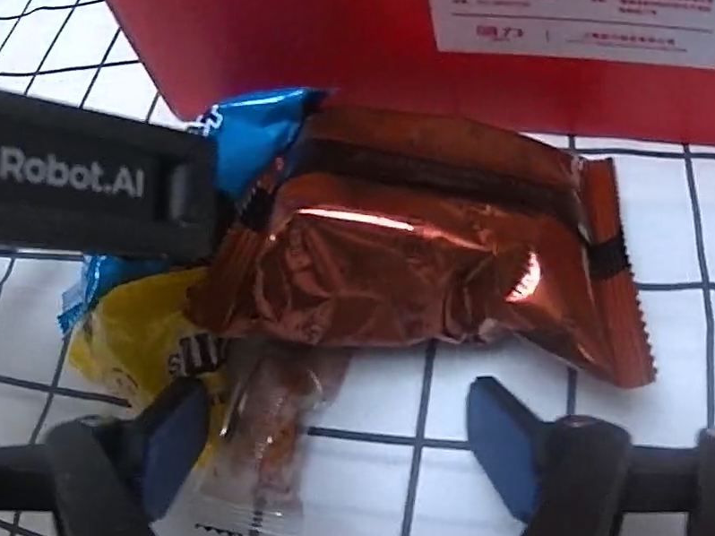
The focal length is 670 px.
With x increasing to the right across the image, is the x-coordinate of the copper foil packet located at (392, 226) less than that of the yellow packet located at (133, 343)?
no

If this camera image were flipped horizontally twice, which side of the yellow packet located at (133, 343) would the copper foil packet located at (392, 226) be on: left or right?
right

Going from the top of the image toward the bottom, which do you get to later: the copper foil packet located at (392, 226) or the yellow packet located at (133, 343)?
the yellow packet

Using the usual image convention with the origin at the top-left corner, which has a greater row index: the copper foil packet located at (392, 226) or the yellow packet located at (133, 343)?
the yellow packet

